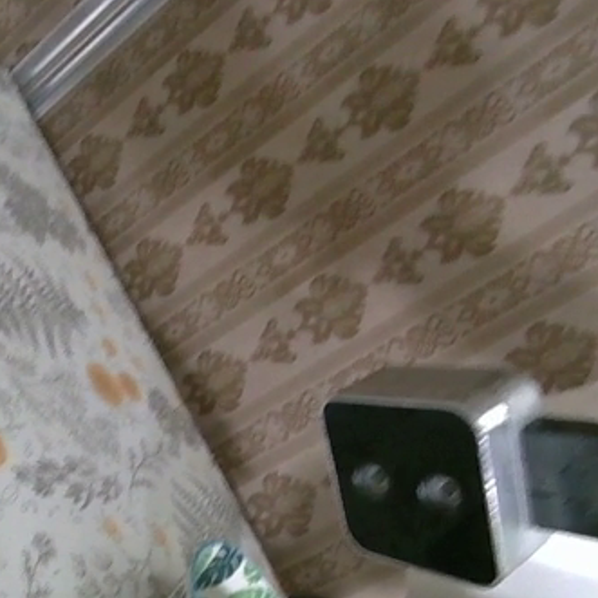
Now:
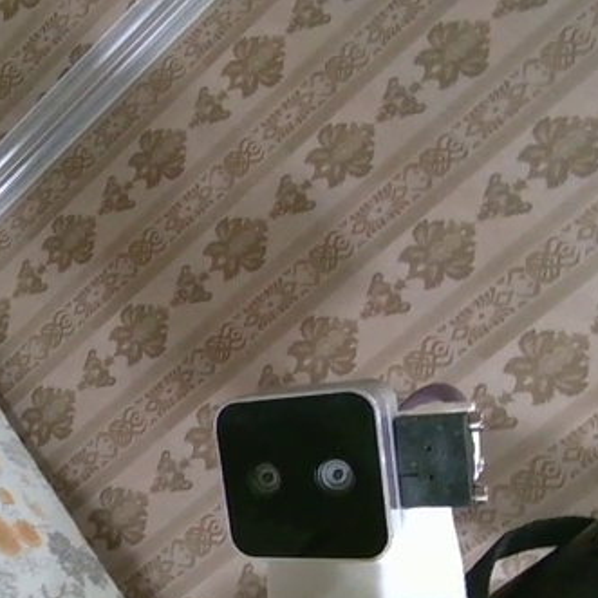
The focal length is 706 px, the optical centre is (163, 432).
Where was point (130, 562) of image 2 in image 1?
[223, 429]
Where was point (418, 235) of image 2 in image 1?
[597, 103]
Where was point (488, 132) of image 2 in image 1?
out of view
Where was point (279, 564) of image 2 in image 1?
moved
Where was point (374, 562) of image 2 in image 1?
moved
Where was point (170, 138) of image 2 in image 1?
out of view
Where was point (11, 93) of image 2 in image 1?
out of view
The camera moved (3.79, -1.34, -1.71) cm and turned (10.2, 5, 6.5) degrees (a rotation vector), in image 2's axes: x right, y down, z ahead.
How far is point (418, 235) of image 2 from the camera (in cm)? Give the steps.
Match in image 1: (597, 103)
Lens distortion: too large to triangulate
Estimated depth ≈ 66.3 cm
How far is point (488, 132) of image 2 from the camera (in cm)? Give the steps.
Match in image 1: out of view, so can't triangulate
Estimated depth ≈ 65.2 cm
